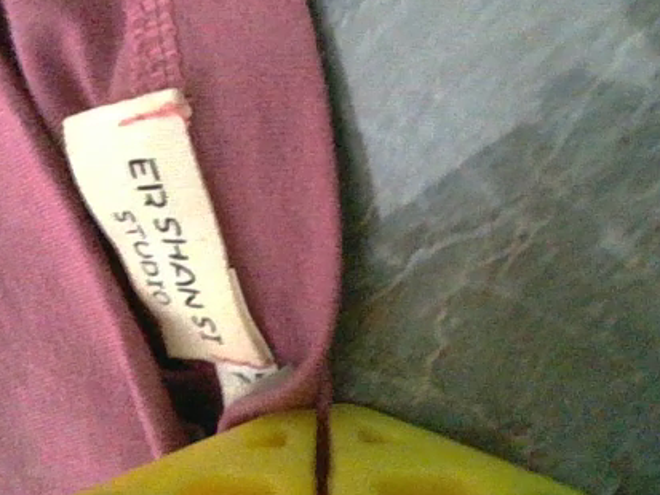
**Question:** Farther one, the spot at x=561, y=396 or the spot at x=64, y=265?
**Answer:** spot at x=64, y=265

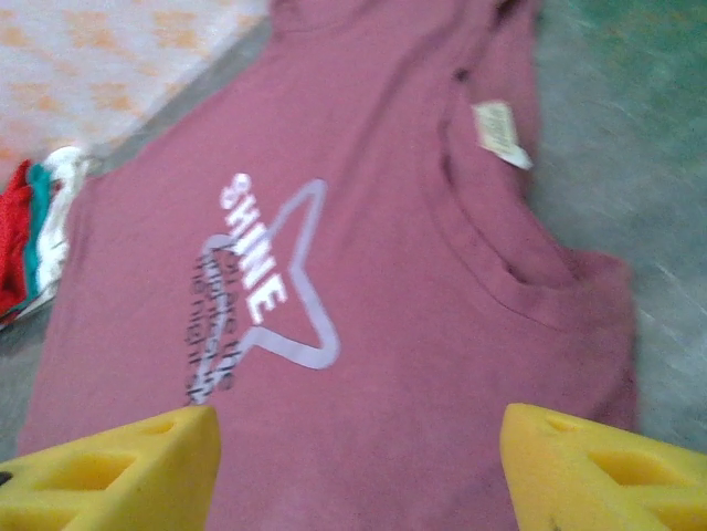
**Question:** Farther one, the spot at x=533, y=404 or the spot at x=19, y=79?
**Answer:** spot at x=19, y=79

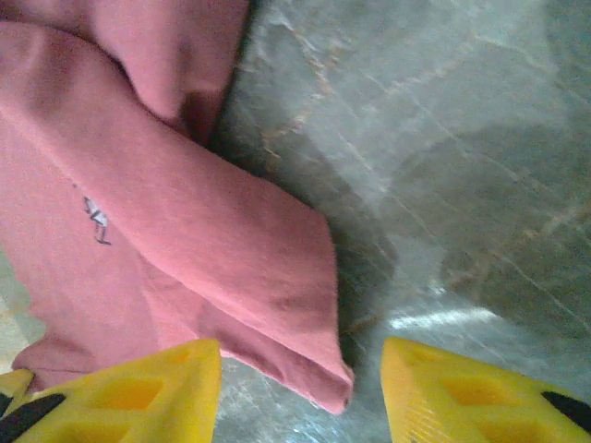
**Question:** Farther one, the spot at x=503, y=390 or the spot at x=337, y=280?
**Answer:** spot at x=337, y=280

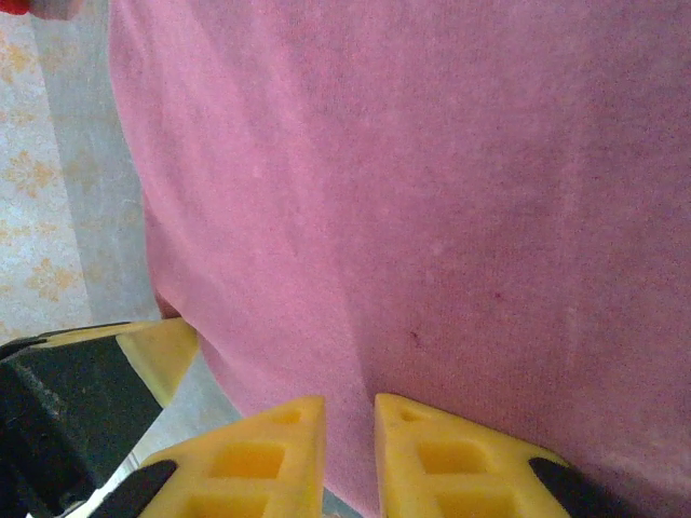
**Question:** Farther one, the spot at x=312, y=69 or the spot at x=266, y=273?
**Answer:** spot at x=266, y=273

